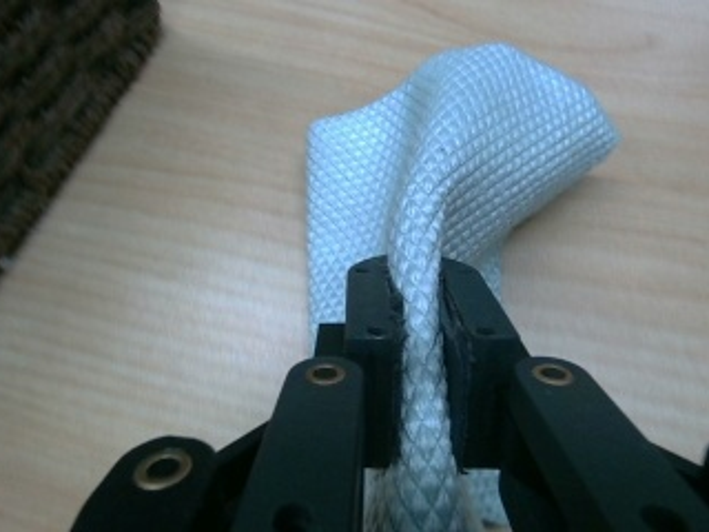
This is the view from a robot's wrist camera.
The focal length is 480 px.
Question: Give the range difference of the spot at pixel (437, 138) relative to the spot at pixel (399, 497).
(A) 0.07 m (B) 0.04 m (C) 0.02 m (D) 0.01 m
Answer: C

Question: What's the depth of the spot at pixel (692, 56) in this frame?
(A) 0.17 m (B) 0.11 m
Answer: A

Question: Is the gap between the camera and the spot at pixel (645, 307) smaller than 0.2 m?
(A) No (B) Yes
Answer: B

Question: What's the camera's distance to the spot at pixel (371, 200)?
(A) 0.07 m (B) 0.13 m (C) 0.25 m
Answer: B

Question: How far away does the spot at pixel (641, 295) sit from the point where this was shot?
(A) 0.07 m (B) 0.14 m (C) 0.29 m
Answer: B

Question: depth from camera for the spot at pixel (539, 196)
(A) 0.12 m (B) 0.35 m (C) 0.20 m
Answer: A

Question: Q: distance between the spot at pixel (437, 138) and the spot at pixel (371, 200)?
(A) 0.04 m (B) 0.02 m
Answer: A

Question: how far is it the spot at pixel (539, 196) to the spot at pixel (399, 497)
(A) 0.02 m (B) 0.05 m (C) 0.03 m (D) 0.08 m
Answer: D

